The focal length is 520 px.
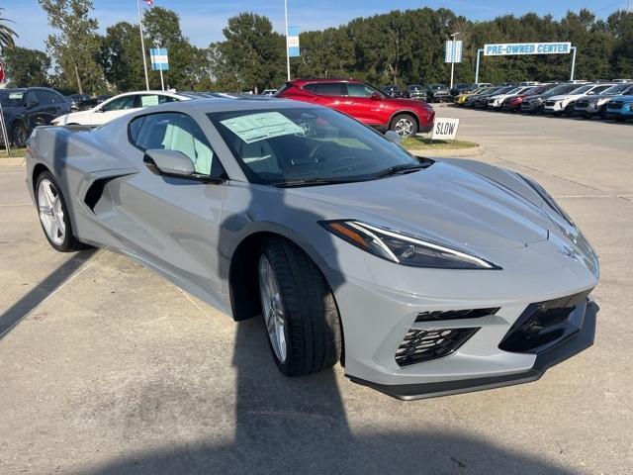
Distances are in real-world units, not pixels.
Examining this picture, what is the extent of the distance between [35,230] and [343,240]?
4.62 meters

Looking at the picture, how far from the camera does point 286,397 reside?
2.58 meters

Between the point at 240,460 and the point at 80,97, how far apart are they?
138 ft

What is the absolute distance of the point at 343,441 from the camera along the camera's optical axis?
2268 mm

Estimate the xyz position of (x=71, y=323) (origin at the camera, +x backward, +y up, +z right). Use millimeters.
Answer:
(-3416, -562, -1607)

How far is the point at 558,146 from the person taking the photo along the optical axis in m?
13.3

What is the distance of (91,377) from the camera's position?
2787 mm

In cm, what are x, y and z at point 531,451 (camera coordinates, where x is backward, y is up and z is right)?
(-219, -90, 91)

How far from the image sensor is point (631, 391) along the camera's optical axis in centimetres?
261

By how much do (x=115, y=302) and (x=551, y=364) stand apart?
9.41 ft

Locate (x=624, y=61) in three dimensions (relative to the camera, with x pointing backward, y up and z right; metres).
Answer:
(-76.06, 25.66, 45.03)

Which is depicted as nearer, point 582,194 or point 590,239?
point 590,239

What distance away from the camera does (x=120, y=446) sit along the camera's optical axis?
7.39ft

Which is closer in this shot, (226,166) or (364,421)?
(364,421)

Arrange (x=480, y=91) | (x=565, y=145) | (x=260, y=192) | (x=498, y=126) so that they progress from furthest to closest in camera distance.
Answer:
1. (x=480, y=91)
2. (x=498, y=126)
3. (x=565, y=145)
4. (x=260, y=192)

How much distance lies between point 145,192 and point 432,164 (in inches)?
76.8

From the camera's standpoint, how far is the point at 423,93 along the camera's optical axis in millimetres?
51375

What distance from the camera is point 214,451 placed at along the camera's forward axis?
2217 millimetres

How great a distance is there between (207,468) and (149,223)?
178cm

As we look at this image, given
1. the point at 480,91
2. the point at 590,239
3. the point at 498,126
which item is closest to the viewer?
the point at 590,239

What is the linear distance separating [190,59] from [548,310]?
257 feet

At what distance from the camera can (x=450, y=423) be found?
239 centimetres

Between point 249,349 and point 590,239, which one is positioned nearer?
point 249,349
